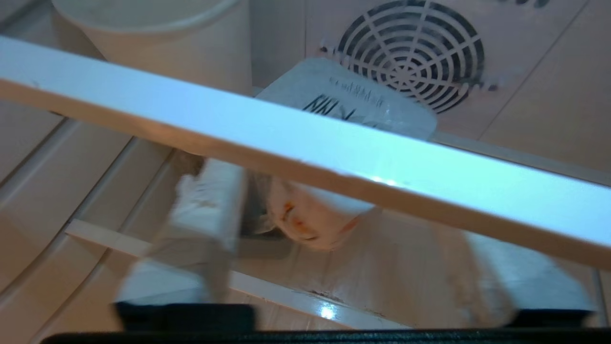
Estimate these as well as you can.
Q1. Tell me the distance from the viewpoint to pixel (14, 130).
A1. 6.5 inches

Q2. does pixel (489, 138) exceed 3.5 inches in distance from the camera
Return a boolean.
A2. true

Q3. depth from camera for pixel (314, 289)
A3. 11.4 inches

Q4. What's the difference between how far pixel (274, 270) is and how far pixel (538, 100) is from the camera?
A4. 4.8 inches

Q5. For this image, determine the depth of pixel (37, 153).
A5. 6.9 inches

